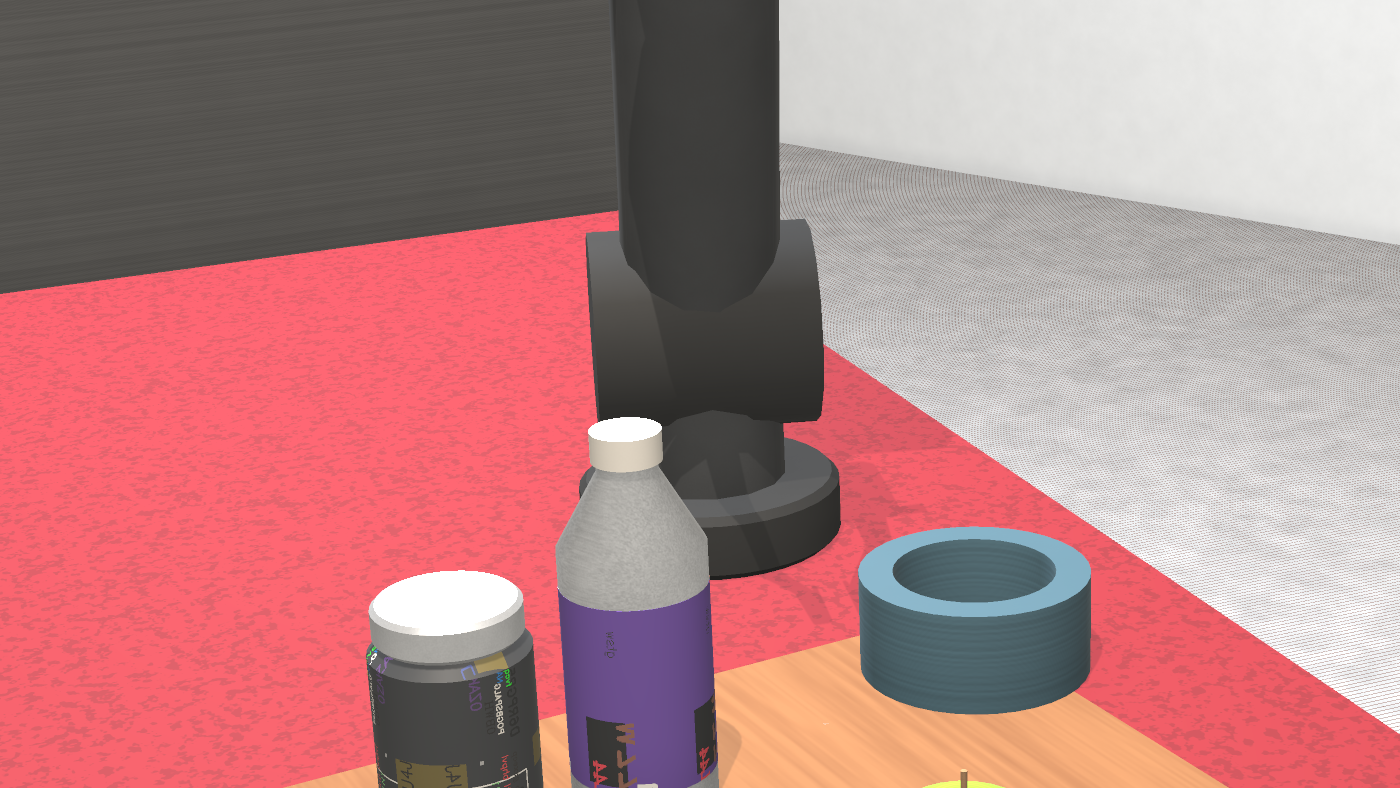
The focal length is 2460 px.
Query: How far off is the jar at pixel <453, 684> from whoever took this picture? Give it in metres.
Result: 0.905 metres.
Query: What depth would a depth sensor at the camera report for the bottle at pixel <636, 623>? Give it in metres.
Result: 0.993 metres.
Query: how far the jar at pixel <453, 684> from the bottle at pixel <636, 623>
Give it in metres.
Result: 0.111 metres.
Query: Estimate depth: the spot at pixel <641, 330>. Give it in metres.
Result: 1.242 metres.
